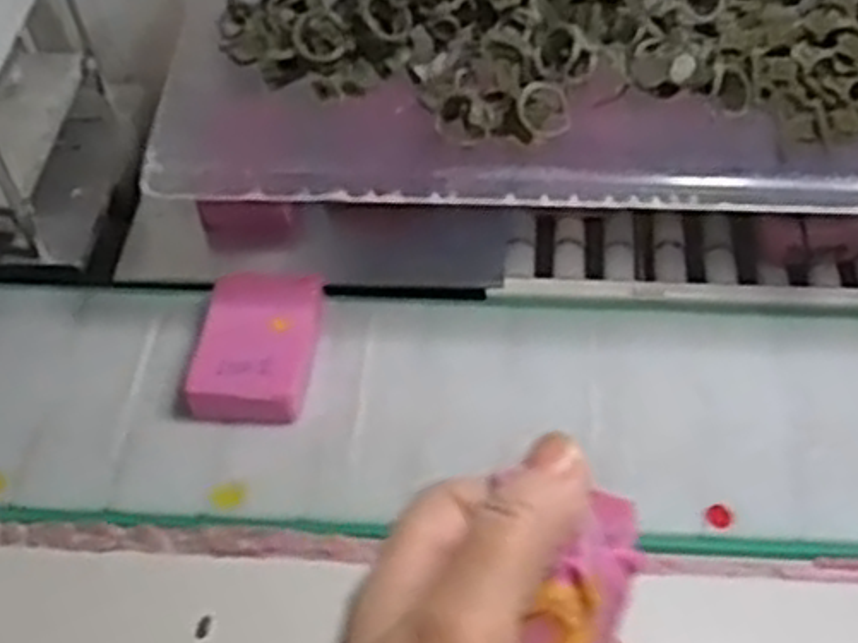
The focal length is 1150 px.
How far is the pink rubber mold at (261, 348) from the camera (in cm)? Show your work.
Edges: (251, 273), (251, 424)
Real span ≈ 6.3 cm
Span in pixels = 424 - 273 = 151 px
Distance from the camera = focal length × real span / span in pixels = 1150 × 6.3 / 151 = 48.0 cm
